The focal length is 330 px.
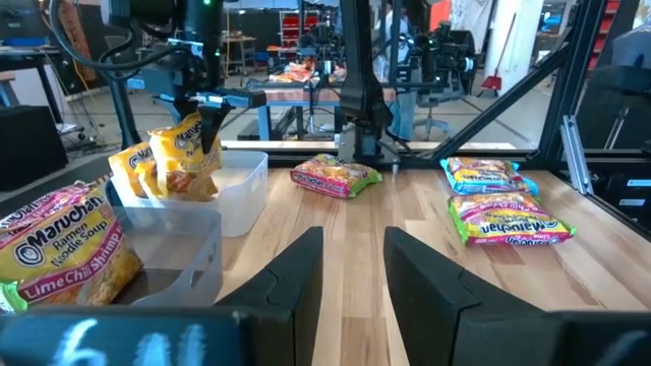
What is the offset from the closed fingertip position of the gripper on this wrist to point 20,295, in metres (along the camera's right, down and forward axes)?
(-0.255, 0.069, 0.151)

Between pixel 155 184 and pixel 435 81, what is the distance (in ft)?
5.66

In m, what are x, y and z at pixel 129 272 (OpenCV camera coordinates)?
(-0.218, 0.096, 0.359)

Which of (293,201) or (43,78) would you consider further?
(43,78)

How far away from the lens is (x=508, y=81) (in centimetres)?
533.4

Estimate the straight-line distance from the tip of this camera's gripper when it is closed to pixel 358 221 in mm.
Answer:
394

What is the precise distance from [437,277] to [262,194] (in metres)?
0.47

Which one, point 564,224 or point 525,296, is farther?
point 564,224

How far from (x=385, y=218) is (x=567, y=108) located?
0.42m

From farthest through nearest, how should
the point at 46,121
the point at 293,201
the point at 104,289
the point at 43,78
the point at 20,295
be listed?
the point at 43,78
the point at 46,121
the point at 293,201
the point at 104,289
the point at 20,295

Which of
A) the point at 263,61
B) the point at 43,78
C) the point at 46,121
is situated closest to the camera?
the point at 46,121

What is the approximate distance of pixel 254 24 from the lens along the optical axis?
16.229 feet

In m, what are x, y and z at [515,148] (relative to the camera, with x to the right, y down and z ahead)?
(0.412, -0.081, 0.720)

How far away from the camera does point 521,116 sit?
3.66m

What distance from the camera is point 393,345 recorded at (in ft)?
0.98

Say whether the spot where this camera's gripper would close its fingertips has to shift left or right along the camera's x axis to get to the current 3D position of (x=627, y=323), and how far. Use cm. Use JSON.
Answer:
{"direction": "right", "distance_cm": 2.2}

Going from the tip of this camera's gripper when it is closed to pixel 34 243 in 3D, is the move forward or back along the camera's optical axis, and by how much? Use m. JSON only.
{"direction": "forward", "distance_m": 0.164}

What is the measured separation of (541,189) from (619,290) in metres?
0.26

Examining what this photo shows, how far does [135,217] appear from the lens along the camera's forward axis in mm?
398

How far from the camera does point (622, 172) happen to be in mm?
642

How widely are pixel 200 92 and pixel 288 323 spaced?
41.9 centimetres

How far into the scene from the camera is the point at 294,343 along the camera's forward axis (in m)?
0.06

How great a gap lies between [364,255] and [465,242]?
13.6 cm

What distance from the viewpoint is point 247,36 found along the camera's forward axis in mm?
5018

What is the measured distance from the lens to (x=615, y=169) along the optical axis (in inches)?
25.19

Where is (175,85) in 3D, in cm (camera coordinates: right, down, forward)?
(-17.6, -11.6, 37.9)

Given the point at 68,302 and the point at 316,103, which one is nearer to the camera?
the point at 68,302
